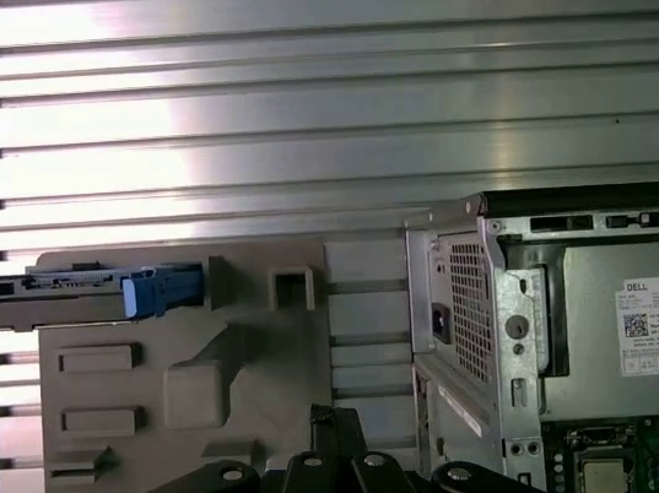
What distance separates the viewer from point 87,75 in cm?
36.5

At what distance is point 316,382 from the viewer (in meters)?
0.365

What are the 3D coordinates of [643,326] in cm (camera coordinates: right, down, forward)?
(13.8, 3.5, 21.9)

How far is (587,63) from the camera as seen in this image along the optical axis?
384 mm

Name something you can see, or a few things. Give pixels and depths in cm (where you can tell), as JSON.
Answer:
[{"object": "disk", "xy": [97, 291], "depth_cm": 21.0}, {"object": "holder", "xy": [194, 352]}]

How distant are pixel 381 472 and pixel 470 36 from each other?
0.360 m

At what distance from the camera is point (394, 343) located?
0.373 meters

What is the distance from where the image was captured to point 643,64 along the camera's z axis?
38.6cm

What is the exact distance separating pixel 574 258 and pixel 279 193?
21.7 cm

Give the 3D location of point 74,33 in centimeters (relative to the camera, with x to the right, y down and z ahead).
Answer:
(-20.0, -16.7, 36.5)

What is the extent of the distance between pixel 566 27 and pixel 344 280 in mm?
264

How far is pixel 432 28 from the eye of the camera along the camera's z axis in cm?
37.8

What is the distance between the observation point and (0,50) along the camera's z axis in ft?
1.192

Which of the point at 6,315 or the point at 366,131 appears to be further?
the point at 366,131

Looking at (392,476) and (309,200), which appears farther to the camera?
(309,200)

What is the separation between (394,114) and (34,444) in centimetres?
37.4

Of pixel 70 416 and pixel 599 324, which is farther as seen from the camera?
pixel 70 416

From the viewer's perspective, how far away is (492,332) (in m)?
0.205
